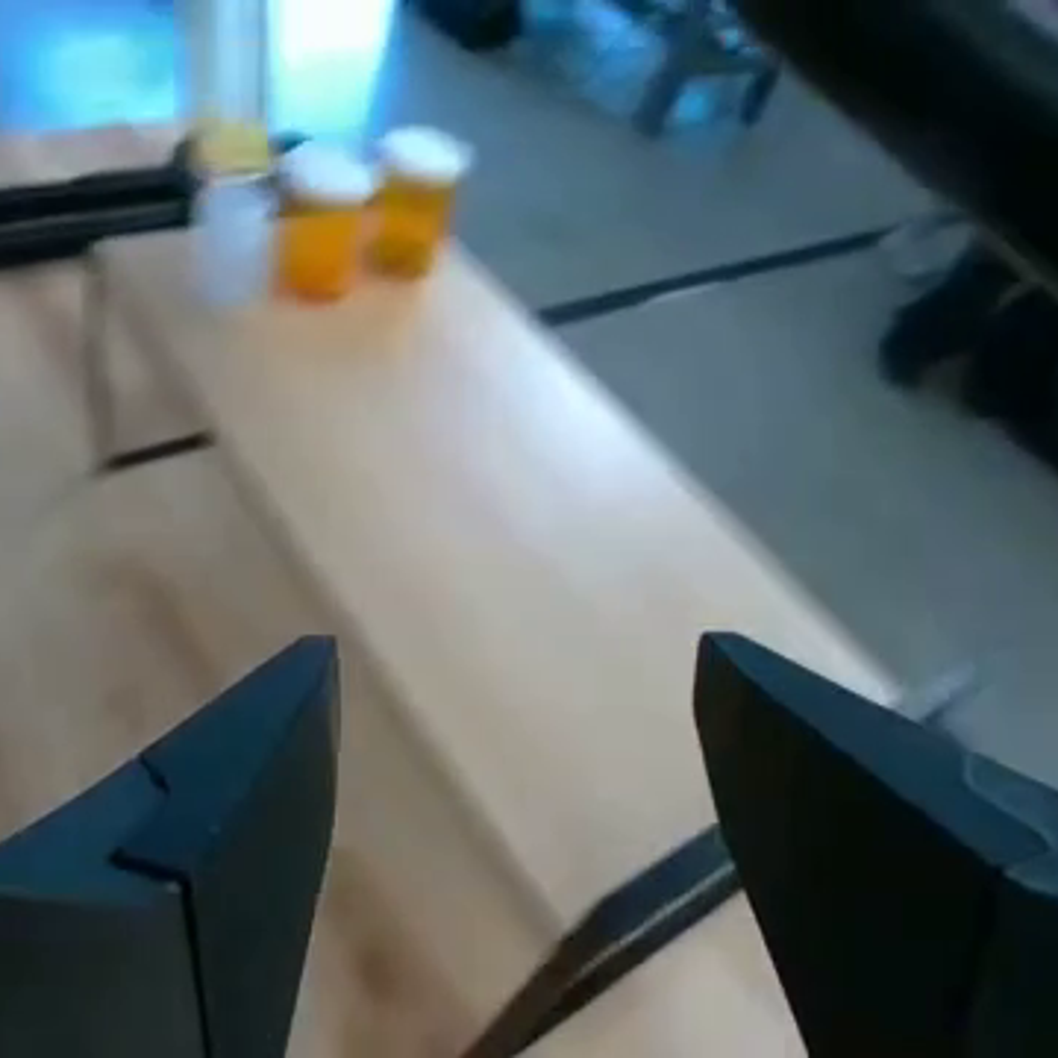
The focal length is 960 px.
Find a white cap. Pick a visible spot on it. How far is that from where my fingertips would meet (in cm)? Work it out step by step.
Where the fingertips would meet: at (544, 684), depth ≈ 10.9 cm
White cap: at (327, 177), depth ≈ 44.6 cm
Ahead = object depth − fingertip depth = 44.6 − 10.9 = 33.7 cm
Right of the fingertips ≈ -6.8 cm
Down from the fingertips ≈ -17.9 cm
Straight-line distance = √(ahead² + right² + down²) = √(33.7² + (-6.8)² + (-17.9)²) = 38.8 cm
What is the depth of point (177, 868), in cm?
6.0
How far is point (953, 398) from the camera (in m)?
2.550
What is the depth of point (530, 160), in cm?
293.5
